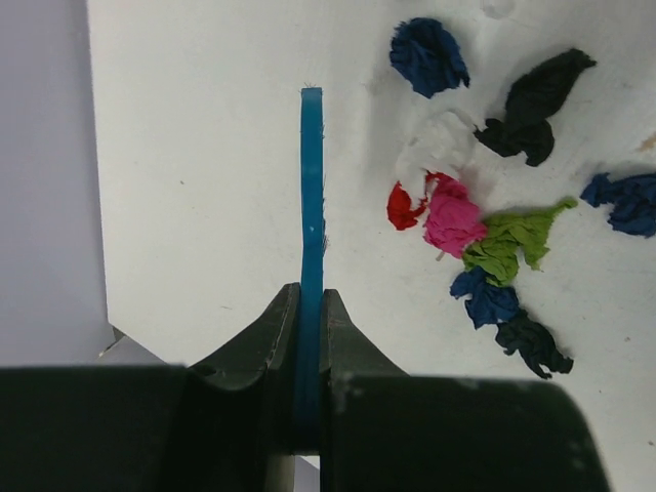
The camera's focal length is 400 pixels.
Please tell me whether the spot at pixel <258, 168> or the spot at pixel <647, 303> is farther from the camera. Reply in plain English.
Given the spot at pixel <258, 168> and the spot at pixel <647, 303>, the farther one from the lens is the spot at pixel <258, 168>.
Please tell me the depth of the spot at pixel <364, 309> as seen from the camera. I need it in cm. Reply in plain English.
The distance between the lens and the spot at pixel <364, 309> is 36 centimeters.
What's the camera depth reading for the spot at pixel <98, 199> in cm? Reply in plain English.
The z-distance from the camera to the spot at pixel <98, 199> is 47 centimeters.
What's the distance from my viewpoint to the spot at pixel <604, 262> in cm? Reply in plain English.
Relative to the camera, the spot at pixel <604, 262> sits at a depth of 25 centimeters.
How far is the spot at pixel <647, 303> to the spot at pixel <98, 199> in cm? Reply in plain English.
The estimated distance from the spot at pixel <98, 199> to the spot at pixel <647, 303> is 53 centimeters.
